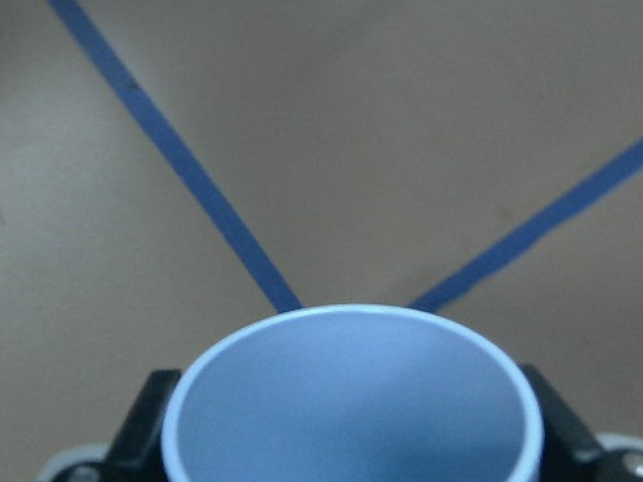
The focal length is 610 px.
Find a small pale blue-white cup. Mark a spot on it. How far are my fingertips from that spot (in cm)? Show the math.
Where the fingertips would meet: at (339, 388), depth ≈ 16.0 cm
Small pale blue-white cup: at (350, 410), depth ≈ 14.4 cm
Ahead = object depth - fingertip depth = 14.4 - 16.0 = -1.6 cm
Right of the fingertips ≈ 0.2 cm
Down from the fingertips ≈ 0.0 cm
Straight-line distance = √(ahead² + right² + down²) = √((-1.6)² + 0.2² + 0.0²) = 1.6 cm
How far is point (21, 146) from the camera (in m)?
0.247
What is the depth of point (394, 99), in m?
0.245
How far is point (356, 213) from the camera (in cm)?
24.6
